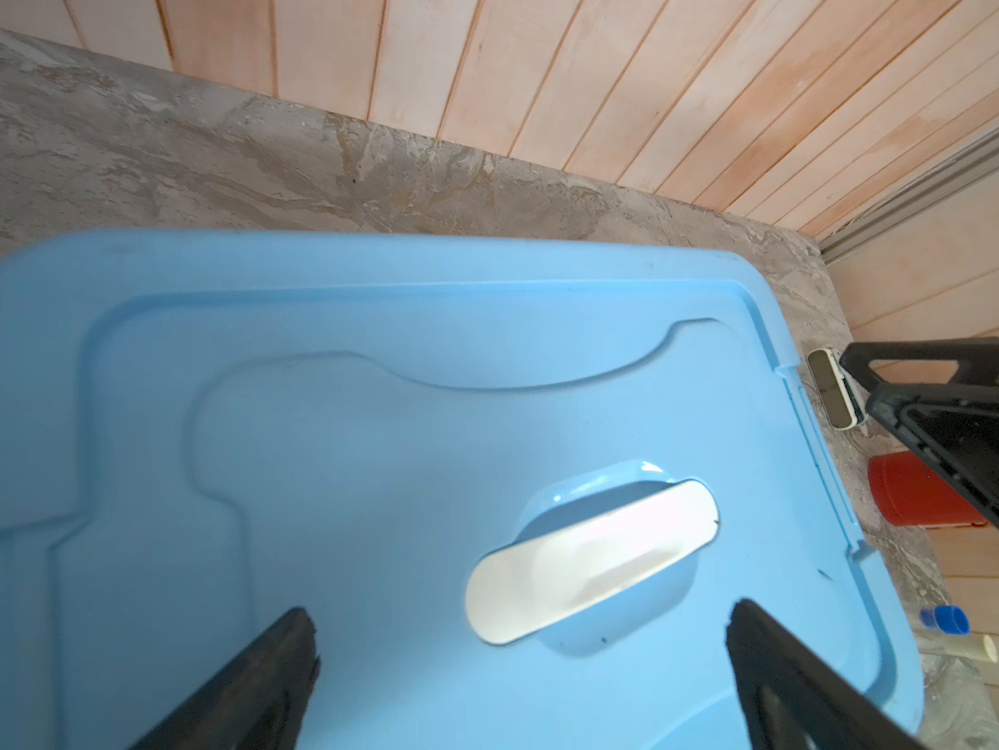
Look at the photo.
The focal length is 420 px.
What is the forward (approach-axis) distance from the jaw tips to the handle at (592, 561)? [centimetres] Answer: I'd say 4.4 centimeters.
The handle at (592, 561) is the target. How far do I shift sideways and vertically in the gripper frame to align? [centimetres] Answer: It's 2.7 centimeters right and 2.9 centimeters down in the gripper's frame.
